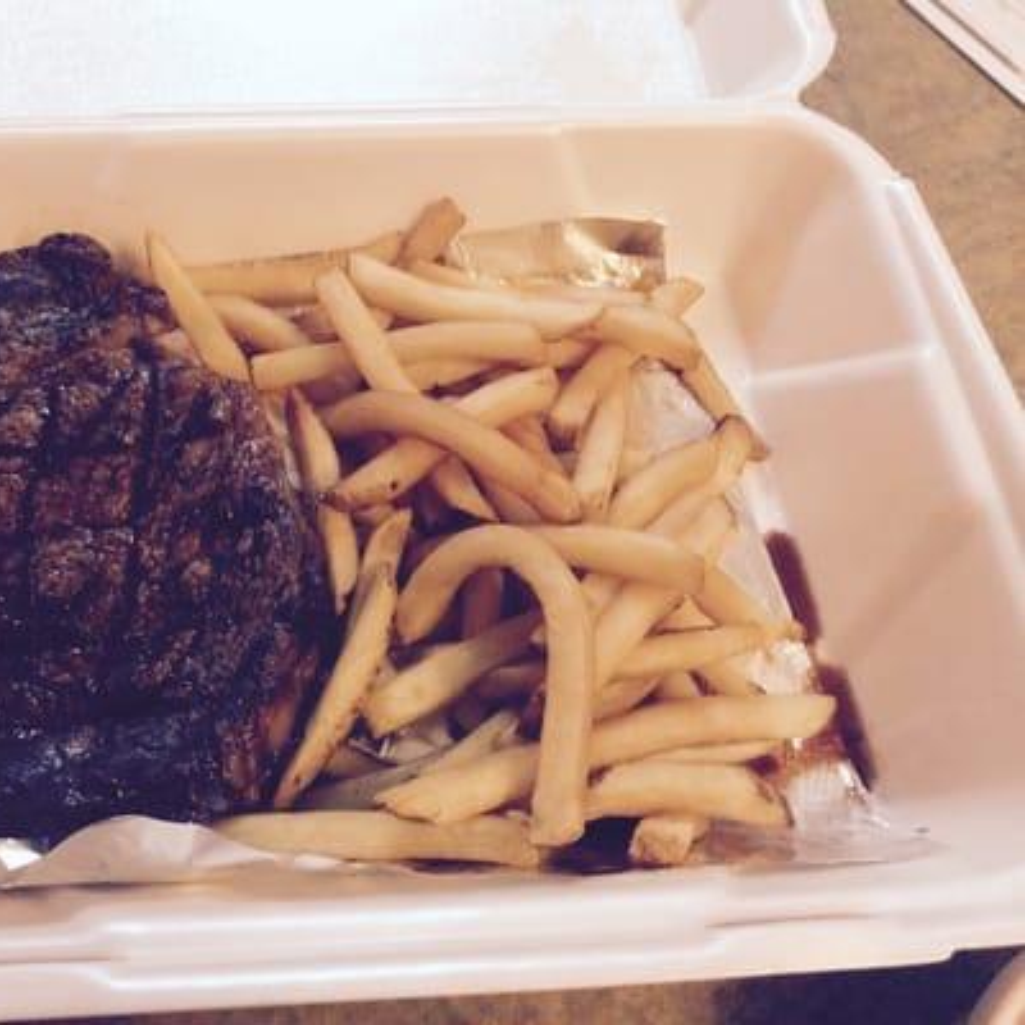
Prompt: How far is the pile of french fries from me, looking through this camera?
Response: 324 mm

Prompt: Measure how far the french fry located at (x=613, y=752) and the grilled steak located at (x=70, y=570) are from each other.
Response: 109 mm

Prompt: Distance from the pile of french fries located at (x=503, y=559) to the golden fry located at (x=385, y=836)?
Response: 57 mm

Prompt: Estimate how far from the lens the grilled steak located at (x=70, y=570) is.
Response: 322 mm

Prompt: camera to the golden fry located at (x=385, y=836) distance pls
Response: 311 mm

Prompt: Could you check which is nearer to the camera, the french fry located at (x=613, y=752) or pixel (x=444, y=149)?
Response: the french fry located at (x=613, y=752)

